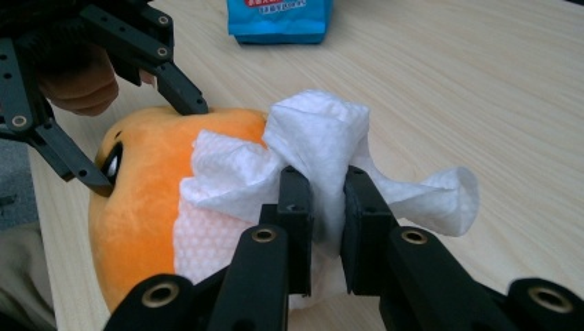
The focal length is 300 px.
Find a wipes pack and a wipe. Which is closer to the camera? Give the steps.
Wipes pack: at (266, 21), depth ≈ 33.0 cm
Wipe: at (317, 127), depth ≈ 8.7 cm
Compare the depths: 8.7 < 33.0
Closer to the camera: wipe
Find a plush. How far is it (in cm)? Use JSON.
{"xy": [150, 137], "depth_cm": 13.8}
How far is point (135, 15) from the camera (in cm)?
16.8
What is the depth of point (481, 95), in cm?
27.6
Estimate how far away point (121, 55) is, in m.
0.167
